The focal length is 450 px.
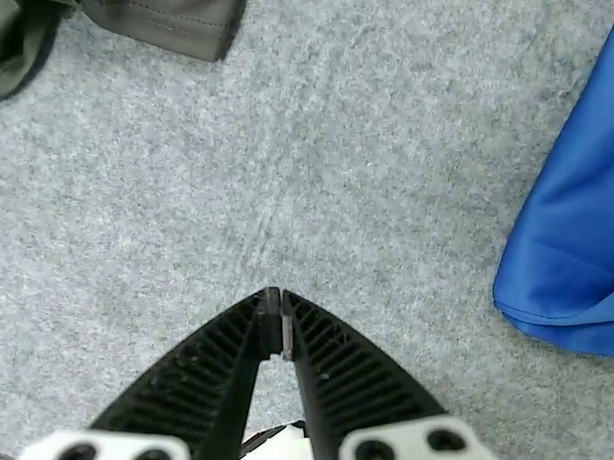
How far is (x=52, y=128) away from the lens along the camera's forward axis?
246 mm

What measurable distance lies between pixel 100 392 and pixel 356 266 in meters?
0.17

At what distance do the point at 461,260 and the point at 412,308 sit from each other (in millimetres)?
38

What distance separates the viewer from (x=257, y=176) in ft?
0.81

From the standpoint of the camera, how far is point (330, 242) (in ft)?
0.83

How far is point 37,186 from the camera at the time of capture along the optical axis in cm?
25.2

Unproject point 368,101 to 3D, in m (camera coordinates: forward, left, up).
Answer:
(0.240, -0.032, 0.068)

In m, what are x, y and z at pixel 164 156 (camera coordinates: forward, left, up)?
(0.247, 0.078, 0.040)

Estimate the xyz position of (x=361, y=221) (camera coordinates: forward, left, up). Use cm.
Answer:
(25.2, -3.0, 0.5)

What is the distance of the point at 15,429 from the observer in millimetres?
280

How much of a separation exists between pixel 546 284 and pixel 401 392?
184 mm

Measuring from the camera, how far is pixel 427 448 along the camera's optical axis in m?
0.07

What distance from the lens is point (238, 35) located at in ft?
0.77

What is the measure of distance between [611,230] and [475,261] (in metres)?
0.07

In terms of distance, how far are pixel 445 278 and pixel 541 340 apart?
67 millimetres

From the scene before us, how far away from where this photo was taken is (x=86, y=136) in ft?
0.81

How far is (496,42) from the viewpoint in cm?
23.3

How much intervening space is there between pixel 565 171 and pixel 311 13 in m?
0.15
